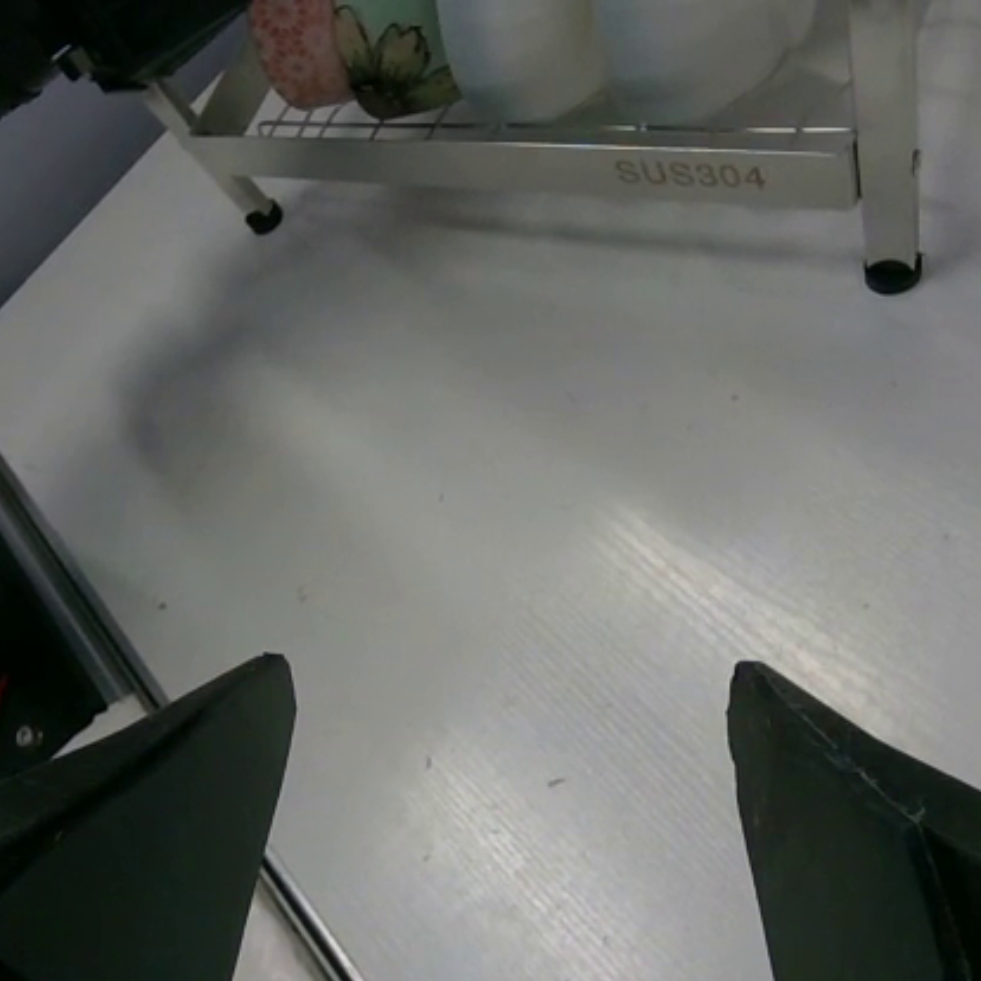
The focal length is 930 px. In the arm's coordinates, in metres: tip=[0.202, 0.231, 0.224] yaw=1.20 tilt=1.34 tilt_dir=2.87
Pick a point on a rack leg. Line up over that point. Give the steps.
Rack leg: at (880, 136)
Going straight down, the gripper lands at: (763, 857)
Gap right in the picture ~ 0.080 m
Gap up in the picture ~ 0.234 m
Picture right, in the arm's axes = (cos(yaw), sin(yaw)) = (cos(1.20), sin(1.20)) = (0.362, 0.932)
Picture up, in the arm's axes = (-sin(yaw), cos(yaw)) = (-0.932, 0.362)
Move = gap right * picture right + gap up * picture up = 0.080 * (0.362, 0.932) + 0.234 * (-0.932, 0.362) = (-0.189, 0.159) m
New position = tip + move = (0.202, 0.231) + (-0.189, 0.159) = (0.013, 0.390) m
Distance to move = sqrt((-0.189)**2 + 0.159**2) = 0.247 m
Already lined up (within 0.02 m)? 0.247 >= 0.02, so no
